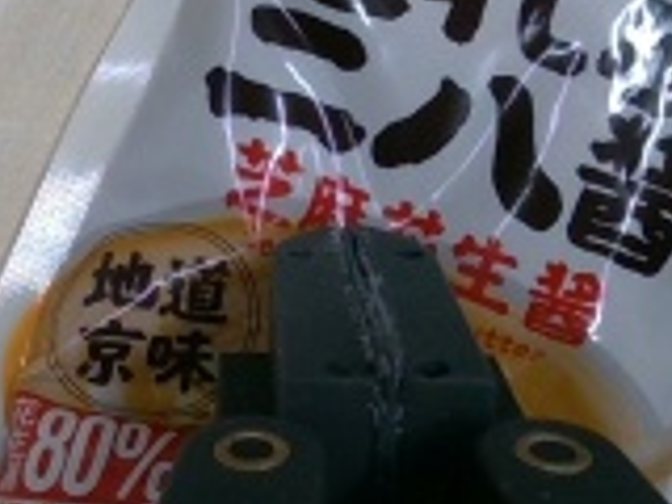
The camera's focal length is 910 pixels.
Q: Report the depth value at the surface at (367, 98). Answer in centimeters. No need to be exact. Leave out the unit.
A: 11
Q: Identify whichever of the surface at (447, 468) and the surface at (304, 86) lies farther from the camera.
A: surface at (304, 86)
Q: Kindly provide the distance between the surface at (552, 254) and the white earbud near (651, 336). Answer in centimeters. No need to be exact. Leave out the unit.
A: white earbud not found
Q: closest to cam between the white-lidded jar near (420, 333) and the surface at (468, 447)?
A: no white-lidded jar in this image
